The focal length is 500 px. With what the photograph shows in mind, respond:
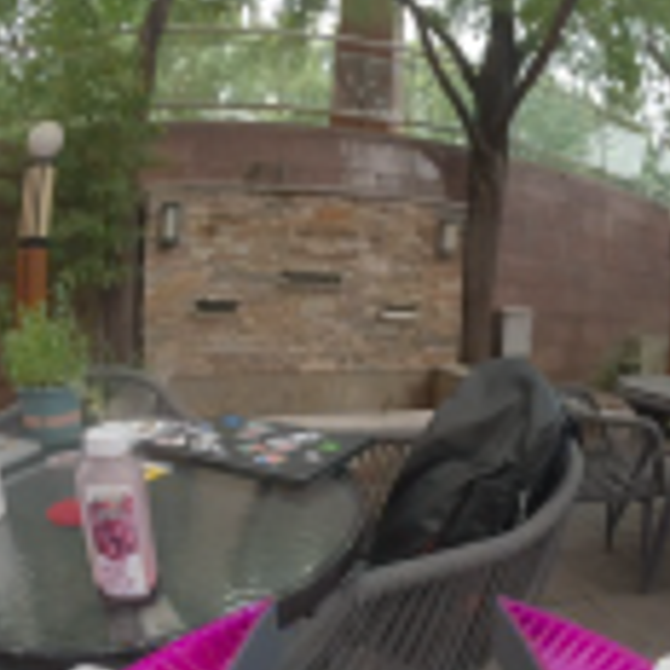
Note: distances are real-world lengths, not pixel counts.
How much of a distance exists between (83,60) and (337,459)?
2940mm

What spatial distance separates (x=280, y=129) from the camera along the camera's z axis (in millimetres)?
3312

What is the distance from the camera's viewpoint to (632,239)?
4299mm

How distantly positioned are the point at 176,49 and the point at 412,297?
8.420ft

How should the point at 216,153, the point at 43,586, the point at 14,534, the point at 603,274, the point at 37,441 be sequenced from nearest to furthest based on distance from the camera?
the point at 43,586 < the point at 14,534 < the point at 37,441 < the point at 216,153 < the point at 603,274

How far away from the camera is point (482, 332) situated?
390.8 centimetres

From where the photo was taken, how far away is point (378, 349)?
148.64 inches

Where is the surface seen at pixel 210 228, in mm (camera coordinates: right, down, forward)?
(-836, -729, 3272)

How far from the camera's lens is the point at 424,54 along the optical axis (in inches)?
135.31

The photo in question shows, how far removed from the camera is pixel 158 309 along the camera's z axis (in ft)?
10.602

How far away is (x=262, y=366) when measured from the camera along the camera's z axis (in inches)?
138.18

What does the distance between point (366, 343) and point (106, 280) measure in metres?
1.905

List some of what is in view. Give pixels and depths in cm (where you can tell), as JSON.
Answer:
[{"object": "round glass patio table", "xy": [233, 545]}, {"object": "brick wall", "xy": [309, 274], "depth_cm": 353.5}, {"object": "black bag", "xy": [482, 459], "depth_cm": 69.7}, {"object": "pink bottle", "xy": [118, 522], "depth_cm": 38.2}, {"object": "dark metal chair", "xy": [436, 574]}]

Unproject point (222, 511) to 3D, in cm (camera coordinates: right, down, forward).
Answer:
(-14.7, 21.7, 59.9)

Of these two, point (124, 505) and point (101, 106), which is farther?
point (101, 106)

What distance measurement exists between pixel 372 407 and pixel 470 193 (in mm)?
1843

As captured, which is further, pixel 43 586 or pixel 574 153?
pixel 574 153

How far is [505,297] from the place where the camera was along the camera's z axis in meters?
3.907
